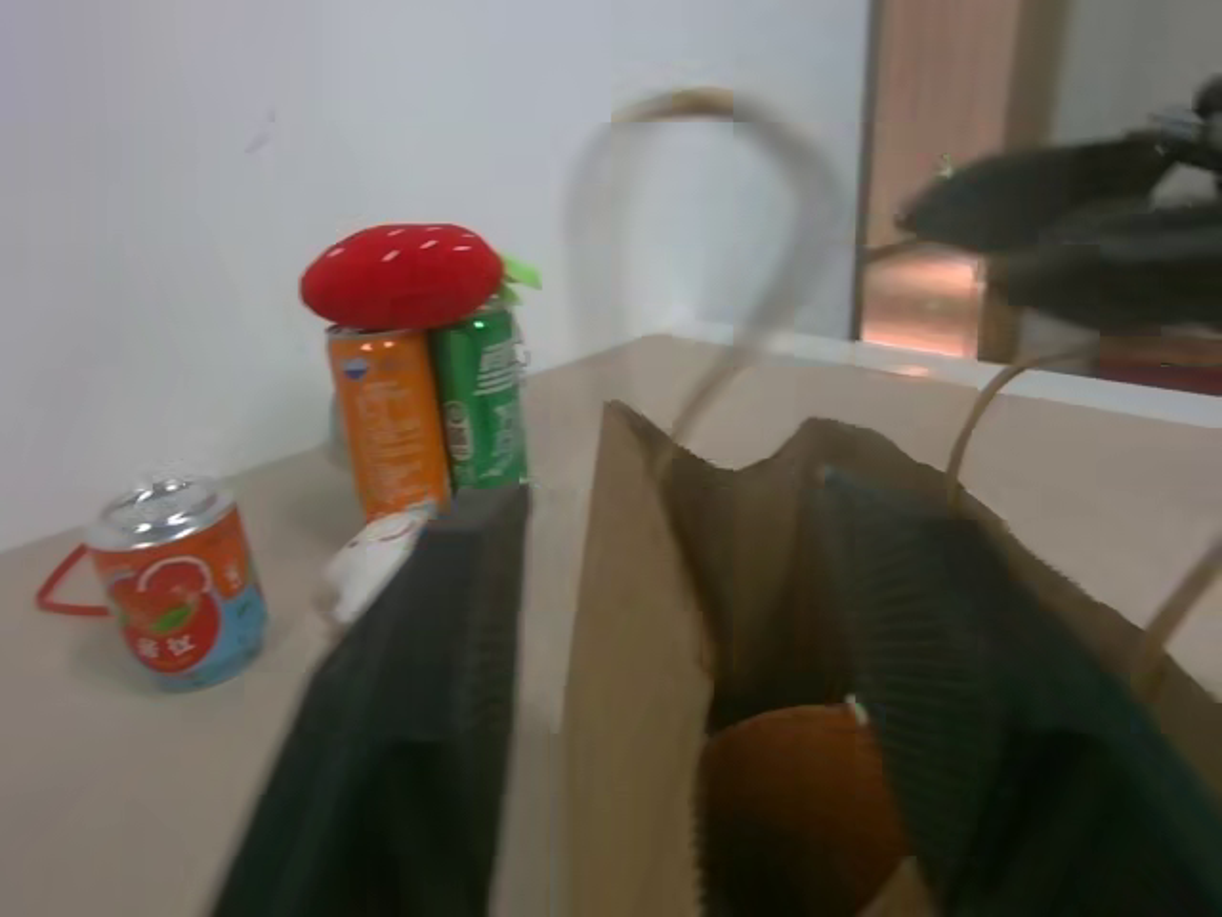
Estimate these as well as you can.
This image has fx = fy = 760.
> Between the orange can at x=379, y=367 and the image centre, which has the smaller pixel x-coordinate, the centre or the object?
the object
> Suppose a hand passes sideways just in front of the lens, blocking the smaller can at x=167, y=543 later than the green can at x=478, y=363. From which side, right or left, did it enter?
right
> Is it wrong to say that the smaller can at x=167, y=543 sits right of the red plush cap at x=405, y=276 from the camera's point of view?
yes
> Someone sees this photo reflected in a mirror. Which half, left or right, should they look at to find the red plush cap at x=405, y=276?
right
